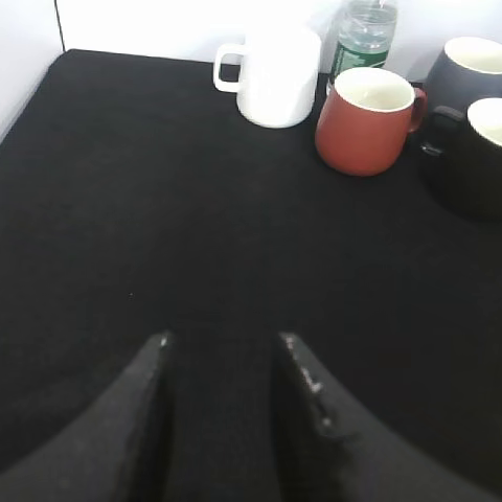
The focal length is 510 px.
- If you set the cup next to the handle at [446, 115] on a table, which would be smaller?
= handle
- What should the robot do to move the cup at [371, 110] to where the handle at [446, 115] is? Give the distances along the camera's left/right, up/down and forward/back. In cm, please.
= 7.7 to the right, 0.0 down and 2.2 forward
